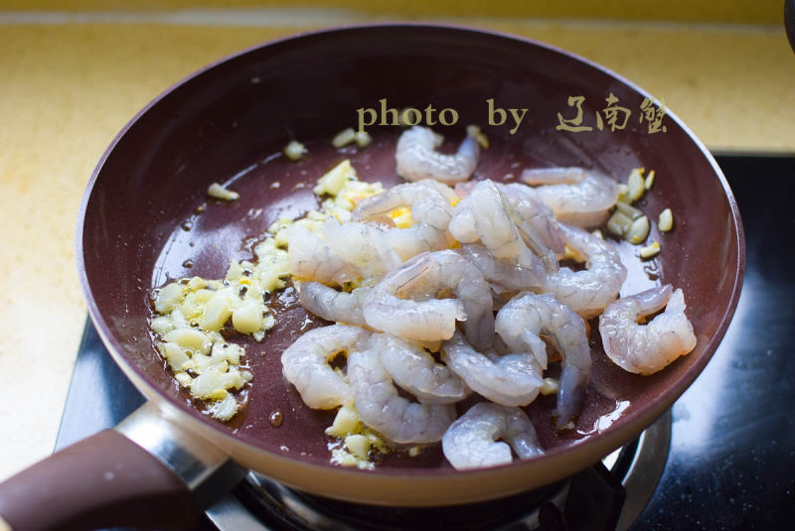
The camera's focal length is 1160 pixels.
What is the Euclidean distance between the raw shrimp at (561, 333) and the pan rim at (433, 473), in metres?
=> 0.102 m
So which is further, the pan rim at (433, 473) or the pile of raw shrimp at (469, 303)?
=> The pile of raw shrimp
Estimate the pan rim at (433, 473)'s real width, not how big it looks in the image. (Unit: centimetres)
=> 22.9 cm
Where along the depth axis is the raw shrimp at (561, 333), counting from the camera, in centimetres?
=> 47.2 cm
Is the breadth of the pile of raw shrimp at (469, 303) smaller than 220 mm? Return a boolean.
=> True
